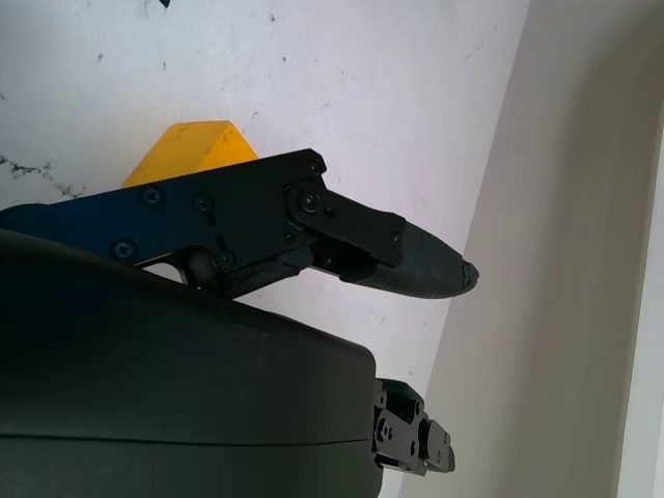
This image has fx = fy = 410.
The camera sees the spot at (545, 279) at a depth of 64.9 centimetres.
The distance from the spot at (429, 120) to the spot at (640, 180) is 40.0 centimetres.
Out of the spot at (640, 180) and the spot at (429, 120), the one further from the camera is the spot at (640, 180).
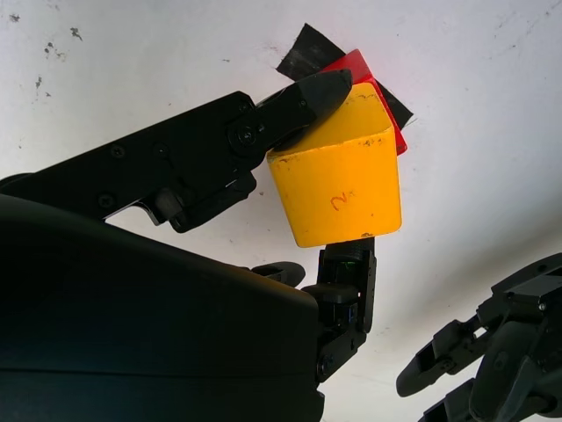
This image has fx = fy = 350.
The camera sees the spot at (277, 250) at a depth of 30.9 centimetres.
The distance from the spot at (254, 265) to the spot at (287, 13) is 21.2 centimetres.
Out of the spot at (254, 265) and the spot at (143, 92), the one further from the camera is the spot at (254, 265).
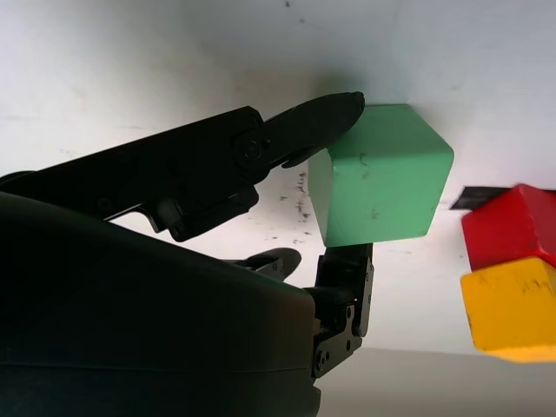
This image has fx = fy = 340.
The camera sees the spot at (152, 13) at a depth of 13.8 centimetres.
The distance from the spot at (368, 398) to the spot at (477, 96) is 71.2 centimetres.
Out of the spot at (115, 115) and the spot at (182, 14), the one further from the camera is the spot at (115, 115).
